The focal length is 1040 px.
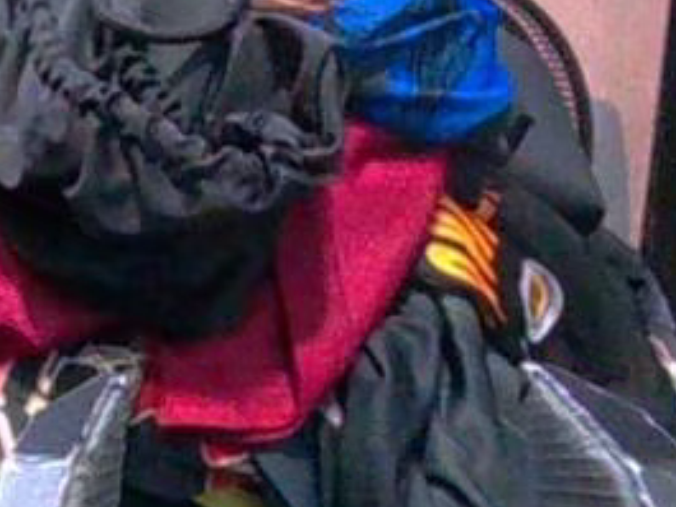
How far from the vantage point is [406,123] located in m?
0.391

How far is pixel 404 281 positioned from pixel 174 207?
0.099 metres

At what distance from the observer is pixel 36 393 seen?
385 millimetres

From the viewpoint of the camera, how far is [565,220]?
1.658ft

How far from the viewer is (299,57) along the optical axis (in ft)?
1.189

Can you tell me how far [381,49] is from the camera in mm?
376

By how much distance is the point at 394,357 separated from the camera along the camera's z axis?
1.196 feet

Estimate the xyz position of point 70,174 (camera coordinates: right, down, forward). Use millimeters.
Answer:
(-87, -26, 334)

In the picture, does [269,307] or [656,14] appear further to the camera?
[656,14]

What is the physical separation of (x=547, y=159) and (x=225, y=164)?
24.4cm

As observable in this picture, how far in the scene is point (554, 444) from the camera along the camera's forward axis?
106mm

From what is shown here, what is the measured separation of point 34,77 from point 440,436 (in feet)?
0.617

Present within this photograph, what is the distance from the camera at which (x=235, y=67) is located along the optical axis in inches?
14.09

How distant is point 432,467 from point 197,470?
82mm

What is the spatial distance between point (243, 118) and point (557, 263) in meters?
0.178

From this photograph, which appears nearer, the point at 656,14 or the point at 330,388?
the point at 330,388

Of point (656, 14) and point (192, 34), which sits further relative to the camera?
point (656, 14)

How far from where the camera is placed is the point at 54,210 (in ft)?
1.211

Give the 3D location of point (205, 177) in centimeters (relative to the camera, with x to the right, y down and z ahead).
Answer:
(-4.0, -2.3, 31.7)

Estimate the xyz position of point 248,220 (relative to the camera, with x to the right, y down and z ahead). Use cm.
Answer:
(-2.7, -1.0, 31.7)

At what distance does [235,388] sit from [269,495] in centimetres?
3.8
